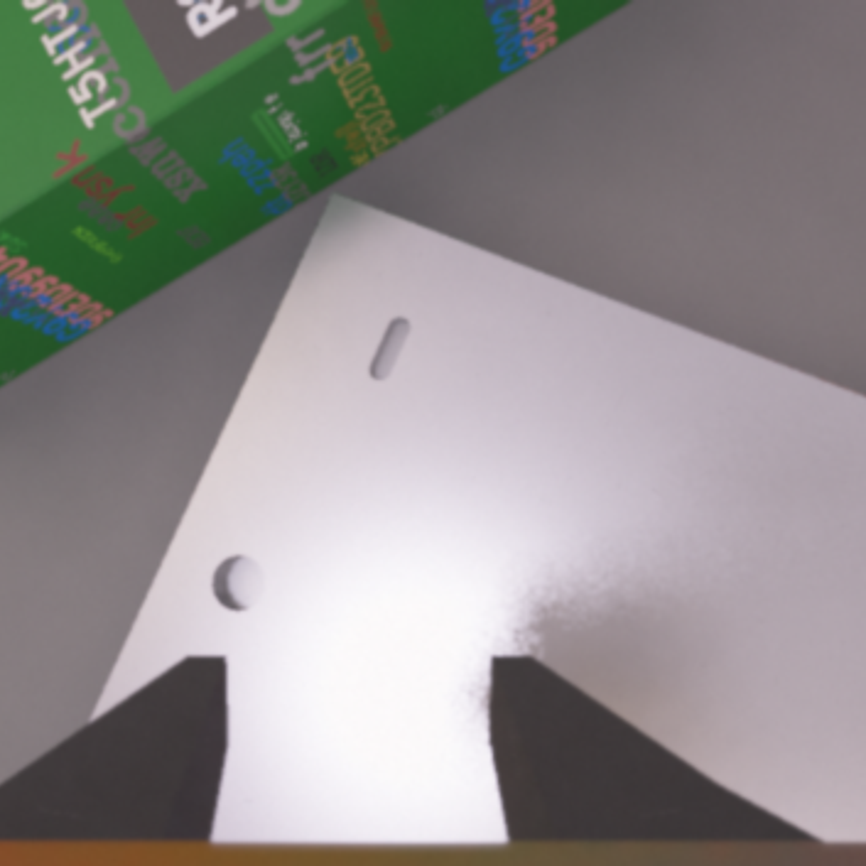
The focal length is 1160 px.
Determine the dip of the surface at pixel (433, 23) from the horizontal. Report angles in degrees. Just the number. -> 90
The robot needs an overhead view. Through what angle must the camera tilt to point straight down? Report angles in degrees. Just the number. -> 12
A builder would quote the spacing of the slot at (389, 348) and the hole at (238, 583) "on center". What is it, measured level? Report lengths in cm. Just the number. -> 7
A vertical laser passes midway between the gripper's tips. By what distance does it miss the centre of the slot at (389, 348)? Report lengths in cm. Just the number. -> 7
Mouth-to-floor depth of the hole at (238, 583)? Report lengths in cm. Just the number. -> 1
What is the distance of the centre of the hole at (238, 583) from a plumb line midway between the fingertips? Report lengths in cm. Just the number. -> 6
